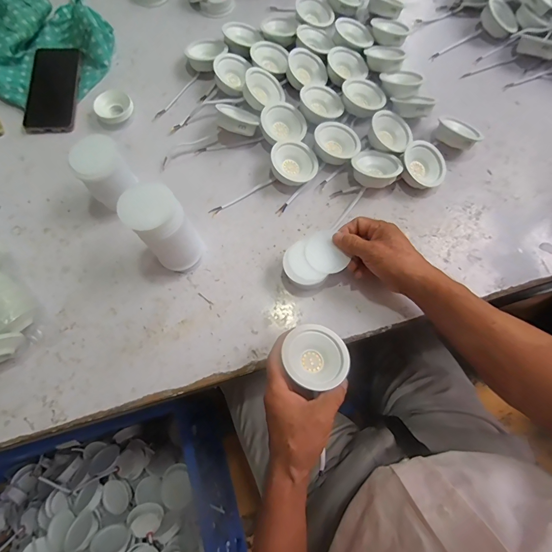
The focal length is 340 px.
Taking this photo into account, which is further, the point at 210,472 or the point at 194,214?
the point at 210,472

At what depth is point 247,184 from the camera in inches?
20.06

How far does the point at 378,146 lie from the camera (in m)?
0.50

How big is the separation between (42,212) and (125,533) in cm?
65.5

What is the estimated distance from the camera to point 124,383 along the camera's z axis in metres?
0.42

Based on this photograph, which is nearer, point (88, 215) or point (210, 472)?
point (88, 215)

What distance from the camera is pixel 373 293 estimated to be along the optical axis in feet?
1.48

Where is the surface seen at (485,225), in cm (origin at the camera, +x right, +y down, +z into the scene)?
(30.2, -7.3, 48.9)

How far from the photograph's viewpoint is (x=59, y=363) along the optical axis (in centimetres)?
42.7

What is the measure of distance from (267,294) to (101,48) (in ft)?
1.63

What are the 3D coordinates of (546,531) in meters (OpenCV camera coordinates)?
(0.174, 0.164, 0.217)

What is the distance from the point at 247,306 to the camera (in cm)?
45.1

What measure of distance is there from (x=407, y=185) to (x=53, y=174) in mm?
533

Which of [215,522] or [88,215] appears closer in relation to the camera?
[88,215]

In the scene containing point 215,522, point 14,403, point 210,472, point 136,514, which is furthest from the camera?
point 210,472

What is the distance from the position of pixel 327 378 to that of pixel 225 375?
0.461 ft

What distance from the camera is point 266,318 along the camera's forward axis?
44.5 cm

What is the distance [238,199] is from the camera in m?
0.50

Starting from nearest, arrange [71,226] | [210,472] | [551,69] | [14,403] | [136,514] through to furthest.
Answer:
[14,403] → [71,226] → [551,69] → [136,514] → [210,472]

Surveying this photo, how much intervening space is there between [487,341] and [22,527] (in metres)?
1.12

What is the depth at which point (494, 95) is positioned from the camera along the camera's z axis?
1.870 ft

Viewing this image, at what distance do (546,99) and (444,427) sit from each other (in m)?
0.56

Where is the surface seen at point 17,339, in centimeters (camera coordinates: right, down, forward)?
(-31.1, 7.7, 40.8)
